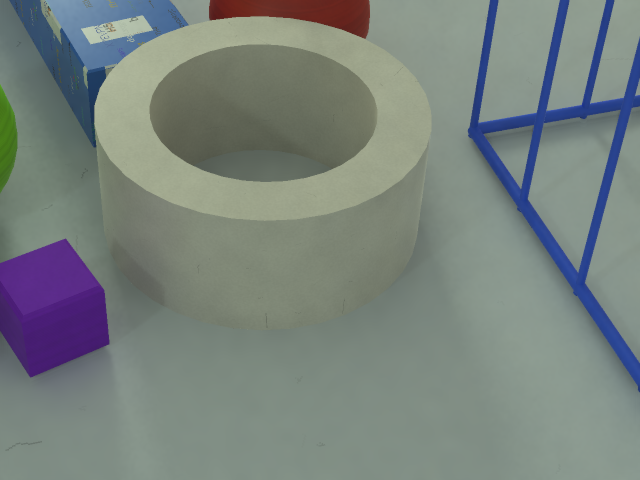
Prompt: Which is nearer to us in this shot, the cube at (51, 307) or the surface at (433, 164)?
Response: The cube at (51, 307)

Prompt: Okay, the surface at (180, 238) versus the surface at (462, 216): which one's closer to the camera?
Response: The surface at (180, 238)

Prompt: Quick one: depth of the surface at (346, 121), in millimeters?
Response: 453 millimeters

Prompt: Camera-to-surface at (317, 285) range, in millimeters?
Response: 401 millimeters

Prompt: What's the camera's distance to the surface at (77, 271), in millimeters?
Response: 388 millimeters

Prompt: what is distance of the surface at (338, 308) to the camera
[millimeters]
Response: 413 millimeters

